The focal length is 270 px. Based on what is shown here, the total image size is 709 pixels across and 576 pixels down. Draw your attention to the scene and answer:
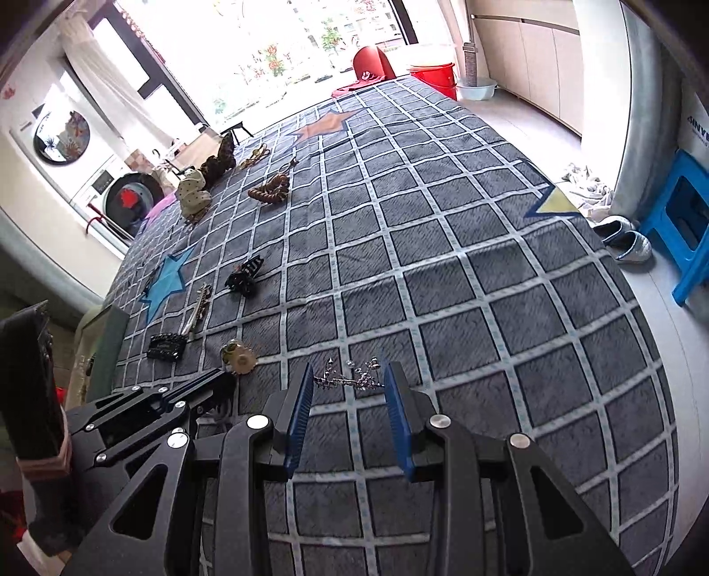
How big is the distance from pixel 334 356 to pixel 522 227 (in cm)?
15.4

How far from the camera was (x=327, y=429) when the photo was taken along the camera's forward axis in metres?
0.14

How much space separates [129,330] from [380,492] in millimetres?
386

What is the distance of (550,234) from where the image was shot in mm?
142

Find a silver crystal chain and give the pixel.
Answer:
(348,379)

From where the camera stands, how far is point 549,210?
15.1 cm

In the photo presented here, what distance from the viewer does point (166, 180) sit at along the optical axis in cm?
155.9

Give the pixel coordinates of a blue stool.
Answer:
(683, 220)

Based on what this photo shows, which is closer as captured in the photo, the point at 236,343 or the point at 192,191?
the point at 236,343

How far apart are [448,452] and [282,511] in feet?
0.39

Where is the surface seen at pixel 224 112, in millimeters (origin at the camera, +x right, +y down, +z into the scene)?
(-998, -1552, 1654)

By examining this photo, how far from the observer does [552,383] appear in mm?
104

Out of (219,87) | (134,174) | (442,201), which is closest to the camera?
(442,201)

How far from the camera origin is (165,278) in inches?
12.62

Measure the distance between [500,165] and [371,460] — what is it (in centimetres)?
24.9

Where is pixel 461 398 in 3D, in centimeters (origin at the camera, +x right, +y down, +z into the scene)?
(5.8, 4.8, 12.3)

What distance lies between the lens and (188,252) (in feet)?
1.05

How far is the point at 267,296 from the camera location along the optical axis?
21.1 cm

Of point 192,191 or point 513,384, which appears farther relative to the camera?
point 192,191
